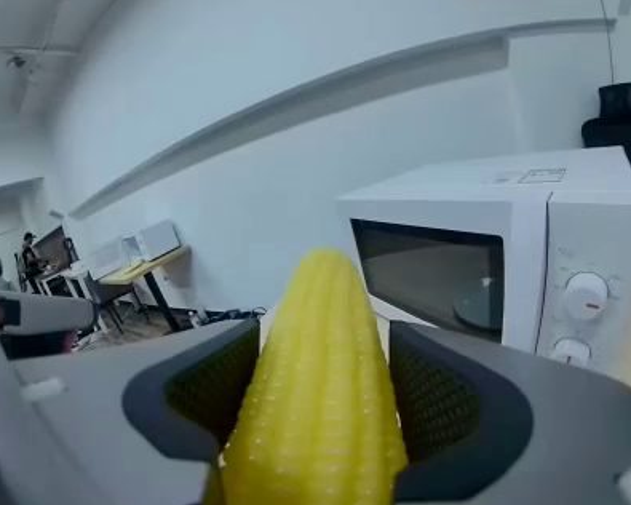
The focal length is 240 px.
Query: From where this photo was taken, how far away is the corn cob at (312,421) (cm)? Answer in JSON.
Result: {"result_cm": 6.8}
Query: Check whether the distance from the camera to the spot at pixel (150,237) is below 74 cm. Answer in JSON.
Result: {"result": false}
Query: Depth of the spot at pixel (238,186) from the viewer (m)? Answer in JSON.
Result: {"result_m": 1.525}
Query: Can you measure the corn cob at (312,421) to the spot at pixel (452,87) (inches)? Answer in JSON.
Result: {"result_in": 53.0}
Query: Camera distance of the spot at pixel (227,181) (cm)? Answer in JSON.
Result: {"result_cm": 154.1}
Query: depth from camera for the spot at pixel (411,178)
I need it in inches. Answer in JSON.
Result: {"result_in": 16.8}
